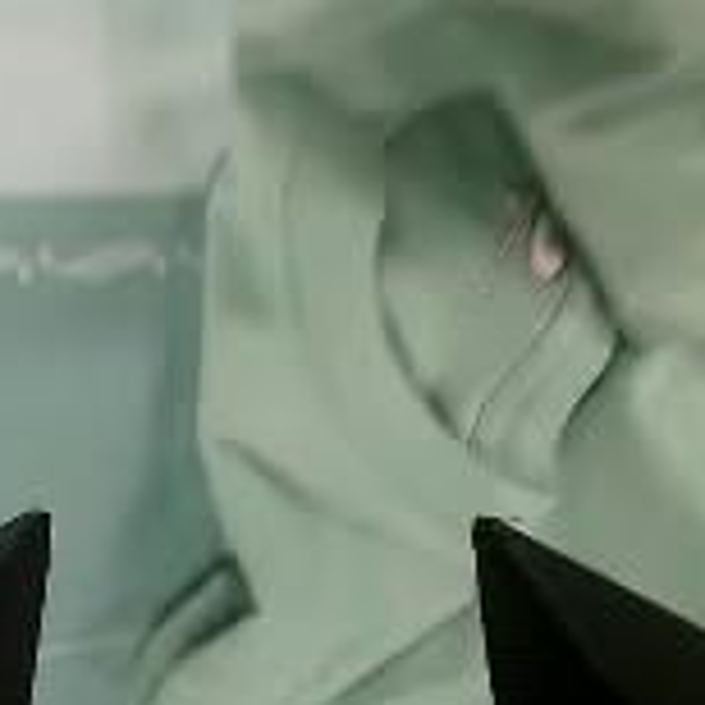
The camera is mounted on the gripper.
(1) Would you say pixel <547, 556> sits under 2 inches away from the camera?
[a] Yes [b] No
Solution: [b] No
(2) Would you say pixel <240, 38> sits under 20 inches away from the camera?
[a] No [b] Yes
Solution: [b] Yes
(3) Would you say pixel <194, 524> sits under 20 inches away from the camera?
[a] Yes [b] No
Solution: [a] Yes
(4) Would you say pixel <80, 98> sits under 30 inches away from the camera?
[a] Yes [b] No
Solution: [a] Yes
(5) Would you say pixel <267, 579> sits under 5.8 inches away from the camera?
[a] Yes [b] No
Solution: [b] No
(6) Would you say pixel <48, 373> sits under 6 inches away from the camera?
[a] Yes [b] No
Solution: [b] No
(7) Depth of pixel <135, 464> from the viewer?
[a] 2.9 inches [b] 4.6 inches [c] 7.3 inches [d] 11.6 inches
Solution: [d] 11.6 inches
(8) Checking: how far is pixel <48, 373> from pixel <240, 38>?
[a] 3.9 inches [b] 2.1 inches [c] 1.1 inches
Solution: [a] 3.9 inches
